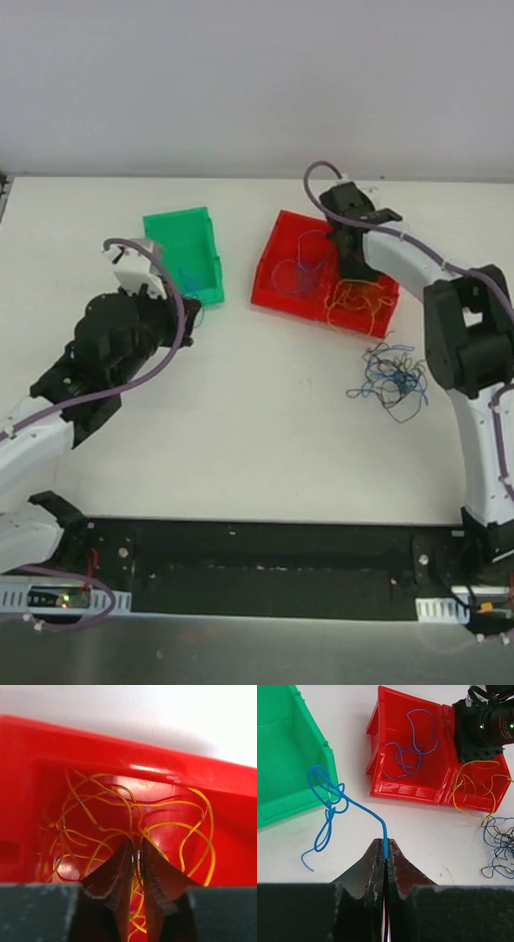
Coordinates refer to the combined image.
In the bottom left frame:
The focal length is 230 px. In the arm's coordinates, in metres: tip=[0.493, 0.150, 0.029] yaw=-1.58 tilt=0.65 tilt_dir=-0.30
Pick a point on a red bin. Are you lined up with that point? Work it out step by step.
Red bin: at (253, 792)
Where the gripper would land if it went straight down: (135, 839)
Error right in the picture ≈ 0.023 m
Error up in the picture ≈ 0.043 m
Picture right, in the arm's axes = (cos(yaw), sin(yaw)) = (cos(-1.58), sin(-1.58)) = (-0.009, -1.000)
Picture up, in the arm's axes = (-sin(yaw), cos(yaw)) = (1.000, -0.009)
Move = error right · picture right + error up · picture up = 0.023 · (-0.009, -1.000) + 0.043 · (1.000, -0.009) = (0.043, -0.023) m
Goal = tip + move = (0.493, 0.150) + (0.043, -0.023) = (0.536, 0.127) m
Distance to move = √(0.043² + (-0.023)²) = 0.049 m
Lined up (within 0.02 m)? 0.049 ≥ 0.02, so no
